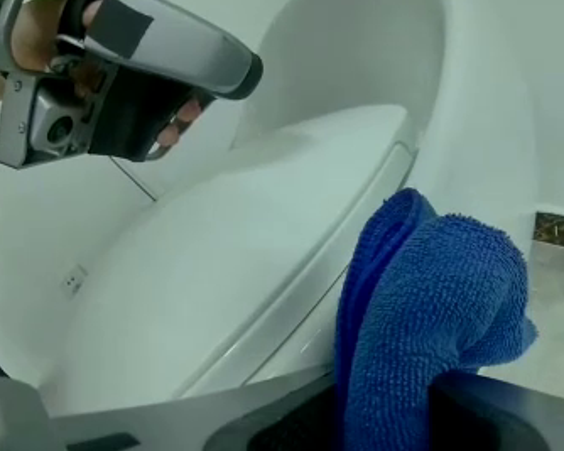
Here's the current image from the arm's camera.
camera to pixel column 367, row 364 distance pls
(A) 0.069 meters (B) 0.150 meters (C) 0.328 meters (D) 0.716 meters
A
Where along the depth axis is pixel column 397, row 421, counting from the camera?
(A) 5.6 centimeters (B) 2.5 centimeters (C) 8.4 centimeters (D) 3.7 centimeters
A
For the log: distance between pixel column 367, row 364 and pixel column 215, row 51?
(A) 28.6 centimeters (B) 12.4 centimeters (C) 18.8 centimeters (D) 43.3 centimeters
B
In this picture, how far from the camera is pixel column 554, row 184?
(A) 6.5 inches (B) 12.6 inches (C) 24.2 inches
B
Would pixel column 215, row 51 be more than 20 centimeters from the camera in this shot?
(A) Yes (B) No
B
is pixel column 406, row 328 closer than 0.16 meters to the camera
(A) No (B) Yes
B
